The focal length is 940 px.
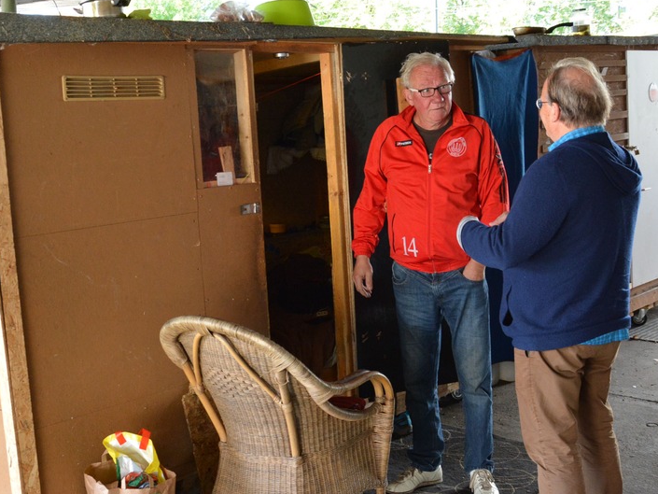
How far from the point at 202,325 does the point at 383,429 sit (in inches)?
38.4

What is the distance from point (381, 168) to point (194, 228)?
91 cm

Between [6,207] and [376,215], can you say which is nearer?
[6,207]

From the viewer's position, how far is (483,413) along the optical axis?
4282 millimetres

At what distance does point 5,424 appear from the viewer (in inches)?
141

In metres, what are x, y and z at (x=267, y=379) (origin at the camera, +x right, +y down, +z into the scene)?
(-0.23, 0.49, 3.43)

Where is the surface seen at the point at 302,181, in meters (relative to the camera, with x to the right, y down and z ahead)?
(-0.18, -0.44, 6.35)

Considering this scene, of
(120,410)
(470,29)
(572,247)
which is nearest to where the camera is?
(572,247)

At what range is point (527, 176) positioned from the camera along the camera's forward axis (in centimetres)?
323

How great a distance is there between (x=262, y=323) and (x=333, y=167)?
944 millimetres

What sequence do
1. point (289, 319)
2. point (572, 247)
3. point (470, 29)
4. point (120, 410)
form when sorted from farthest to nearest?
point (470, 29) > point (289, 319) > point (120, 410) > point (572, 247)

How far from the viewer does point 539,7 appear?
2693cm

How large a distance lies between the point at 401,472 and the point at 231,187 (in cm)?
164

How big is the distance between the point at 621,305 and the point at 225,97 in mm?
2018

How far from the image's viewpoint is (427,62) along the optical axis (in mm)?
4114

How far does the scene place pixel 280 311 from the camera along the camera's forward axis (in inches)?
217

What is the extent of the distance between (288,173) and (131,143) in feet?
8.05

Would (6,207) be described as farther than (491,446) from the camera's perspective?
No

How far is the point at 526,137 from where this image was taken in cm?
598

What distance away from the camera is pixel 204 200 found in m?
4.18

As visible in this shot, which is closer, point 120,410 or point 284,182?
point 120,410

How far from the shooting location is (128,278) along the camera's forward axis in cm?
391

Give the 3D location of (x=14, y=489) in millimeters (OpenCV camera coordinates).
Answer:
(-1227, 946, 3609)
